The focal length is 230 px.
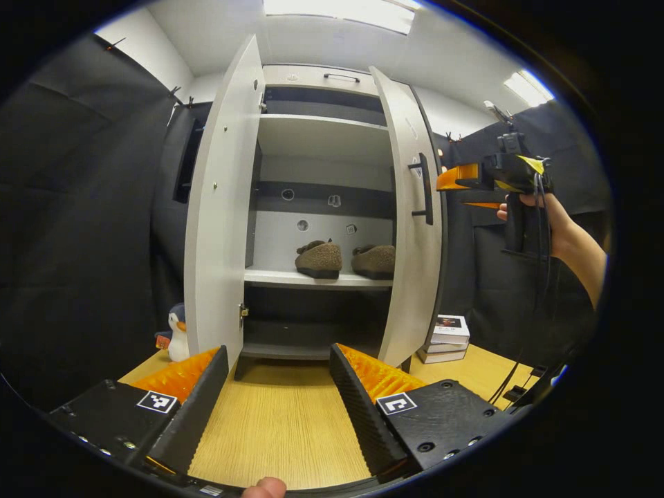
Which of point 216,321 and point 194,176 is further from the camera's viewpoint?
point 216,321

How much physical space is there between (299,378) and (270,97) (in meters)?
0.991

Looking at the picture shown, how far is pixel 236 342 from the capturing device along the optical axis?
1.270ft

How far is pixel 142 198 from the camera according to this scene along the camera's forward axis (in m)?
0.646

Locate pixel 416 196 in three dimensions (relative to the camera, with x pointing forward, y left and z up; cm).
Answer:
(36.4, -15.2, 10.3)

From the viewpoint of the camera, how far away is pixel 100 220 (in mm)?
439

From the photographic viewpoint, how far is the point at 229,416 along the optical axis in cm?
28.9

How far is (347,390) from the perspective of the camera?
0.332ft

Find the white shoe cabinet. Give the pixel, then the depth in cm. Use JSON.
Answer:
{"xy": [324, 138], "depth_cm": 59.4}

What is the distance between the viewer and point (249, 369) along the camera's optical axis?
1.669ft

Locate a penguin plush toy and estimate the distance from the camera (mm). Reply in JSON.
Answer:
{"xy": [176, 331], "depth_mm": 443}

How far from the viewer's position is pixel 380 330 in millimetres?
662

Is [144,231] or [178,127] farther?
[178,127]

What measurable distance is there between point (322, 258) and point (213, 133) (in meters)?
0.330

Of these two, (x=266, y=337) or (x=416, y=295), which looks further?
(x=266, y=337)

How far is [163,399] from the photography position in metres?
0.049

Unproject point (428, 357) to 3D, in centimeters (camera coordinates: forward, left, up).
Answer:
(58.1, -32.9, -38.2)

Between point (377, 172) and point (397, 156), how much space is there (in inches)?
19.45

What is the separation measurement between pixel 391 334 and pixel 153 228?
0.989m
